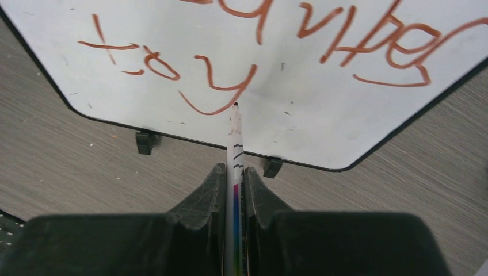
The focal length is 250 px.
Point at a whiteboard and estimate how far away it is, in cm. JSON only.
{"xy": [331, 67], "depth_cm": 15.6}
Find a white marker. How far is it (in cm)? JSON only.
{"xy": [234, 244], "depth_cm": 9.9}
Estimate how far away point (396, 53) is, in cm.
14.1
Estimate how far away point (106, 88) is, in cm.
21.3
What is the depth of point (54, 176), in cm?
29.5
